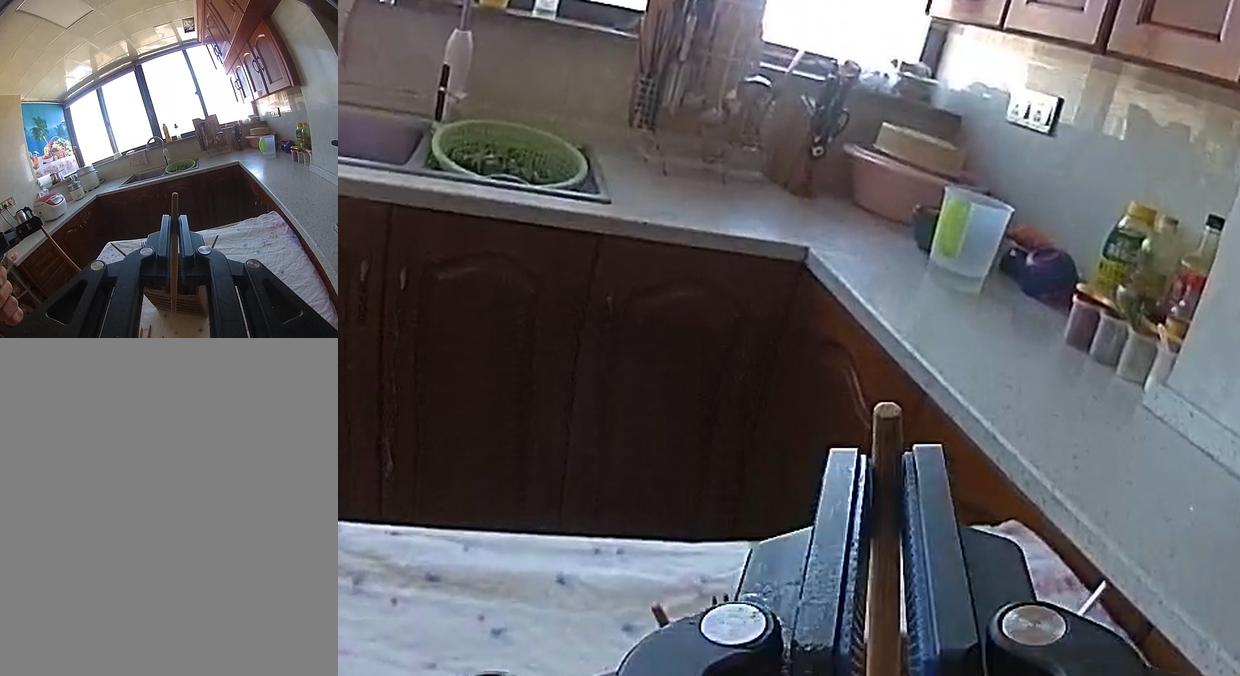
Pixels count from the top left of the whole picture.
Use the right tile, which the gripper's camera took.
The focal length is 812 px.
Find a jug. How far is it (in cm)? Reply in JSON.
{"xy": [969, 227], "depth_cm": 138.6}
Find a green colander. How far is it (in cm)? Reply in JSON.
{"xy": [510, 155], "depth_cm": 142.3}
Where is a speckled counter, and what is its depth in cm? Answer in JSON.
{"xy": [1047, 404], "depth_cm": 101.8}
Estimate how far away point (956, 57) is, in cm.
215.9
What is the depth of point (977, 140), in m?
2.017
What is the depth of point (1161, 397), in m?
1.085
